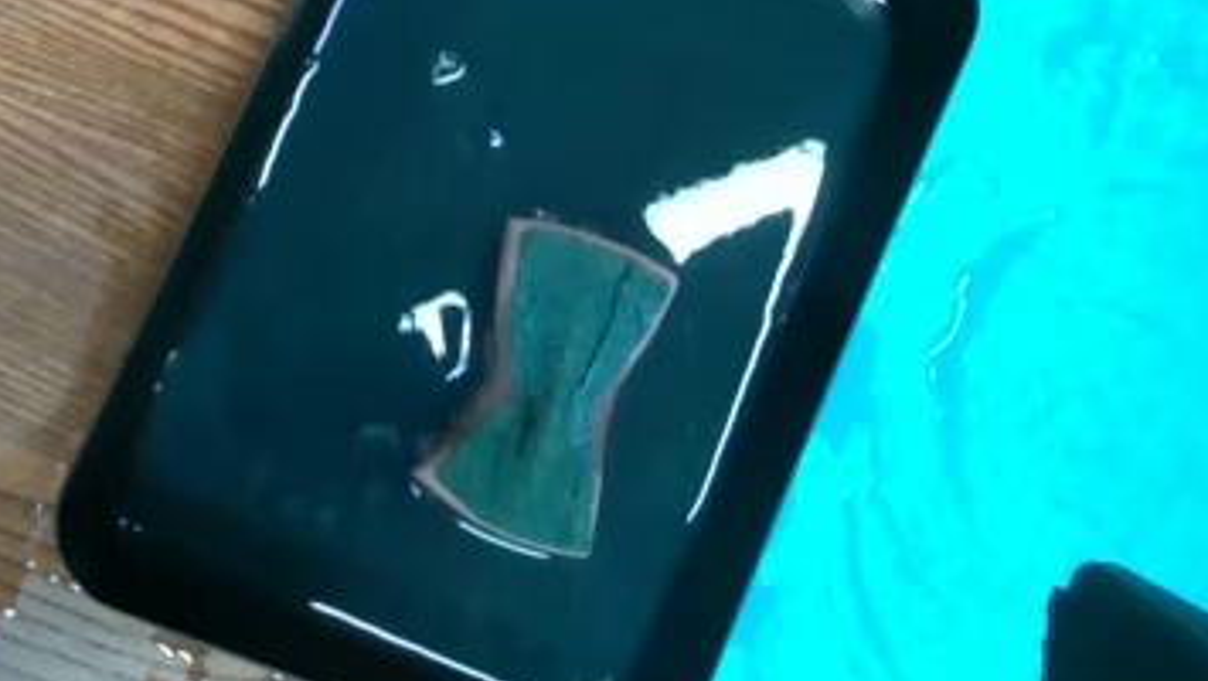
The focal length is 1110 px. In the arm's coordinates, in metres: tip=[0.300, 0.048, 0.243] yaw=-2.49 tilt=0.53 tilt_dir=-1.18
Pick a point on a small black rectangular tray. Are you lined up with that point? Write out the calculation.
Small black rectangular tray: pixel (437, 457)
Spot straight below the gripper: (391, 369)
Offset right in the image ~ 0.014 m
Offset up in the image ~ -0.025 m
Image right, in the arm's axes = (cos(yaw), sin(yaw)) = (cos(-2.49), sin(-2.49)) = (-0.795, -0.606)
Image up, in the arm's axes = (-sin(yaw), cos(yaw)) = (0.606, -0.795)
Move = offset right * image right + offset up * image up = 0.014 * (-0.795, -0.606) + (-0.025) * (0.606, -0.795) = (-0.026, 0.011) m
Target = tip + move = (0.300, 0.048) + (-0.026, 0.011) = (0.274, 0.059) m
Distance to move = sqrt((-0.026)**2 + 0.011**2) = 0.028 m
Lined up (within 0.02 m)? 0.028 >= 0.02, so no
